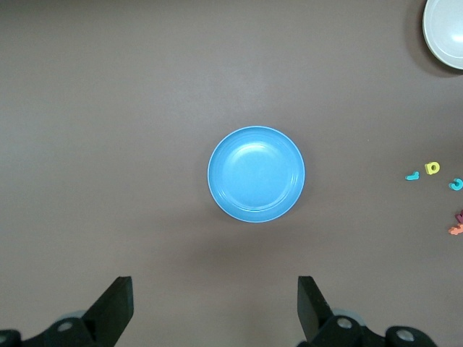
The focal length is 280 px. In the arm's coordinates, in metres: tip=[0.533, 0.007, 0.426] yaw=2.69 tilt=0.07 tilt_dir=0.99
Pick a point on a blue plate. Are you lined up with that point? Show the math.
Blue plate: pixel (256, 171)
Where the gripper would land: (230, 175)
Offset right in the picture ≈ 0.054 m
Offset up in the picture ≈ 0.005 m
Picture right, in the arm's axes = (cos(yaw), sin(yaw)) = (cos(2.69), sin(2.69)) = (-0.900, 0.436)
Picture up, in the arm's axes = (-sin(yaw), cos(yaw)) = (-0.436, -0.900)
Move = offset right × picture right + offset up × picture up = 0.054 × (-0.900, 0.436) + 0.005 × (-0.436, -0.900) = (-0.051, 0.019) m
Goal = tip + move = (0.533, 0.007) + (-0.051, 0.019) = (0.482, 0.026) m
Length of the move = √((-0.051)² + 0.019²) = 0.054 m
Lined up (within 0.02 m)? 0.054 ≥ 0.02, so no
